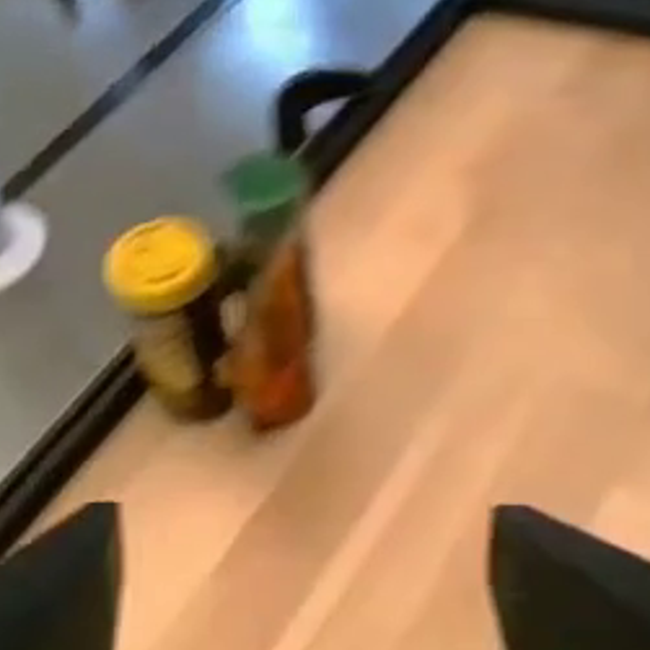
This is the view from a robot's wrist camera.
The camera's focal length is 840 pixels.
**Where in the image do you see a yellow cap, and how far from the camera (in cm)? If it isn't there, say "null".**
(164, 262), 39.2 cm

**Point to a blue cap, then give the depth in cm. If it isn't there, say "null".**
null

